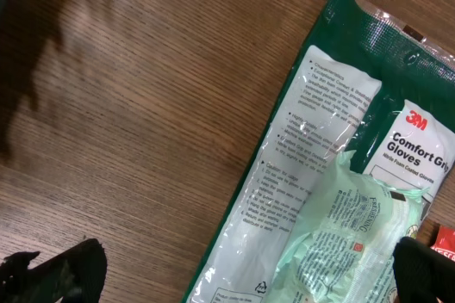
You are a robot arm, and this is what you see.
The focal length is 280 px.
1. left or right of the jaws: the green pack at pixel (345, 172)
That's right.
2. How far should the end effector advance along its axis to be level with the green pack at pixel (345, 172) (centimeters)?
It's 5.7 cm.
